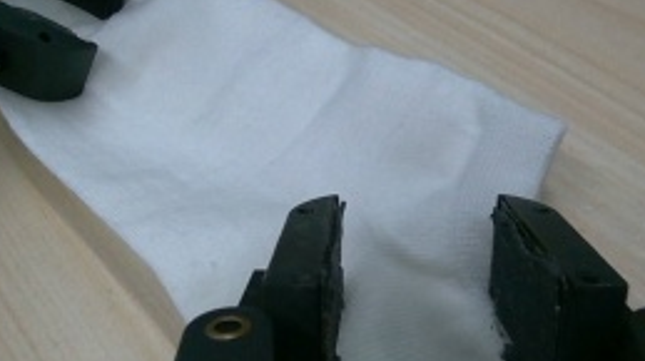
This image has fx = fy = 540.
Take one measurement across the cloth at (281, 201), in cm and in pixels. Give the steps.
Real size ≈ 7.4 cm
Endpoints: (164, 288), (455, 74)
Size in pixels = √((455 − 164)² + (288 − 74)²) = 361 px
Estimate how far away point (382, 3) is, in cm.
16.7
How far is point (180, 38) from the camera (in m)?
0.16
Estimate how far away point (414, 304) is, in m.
0.10
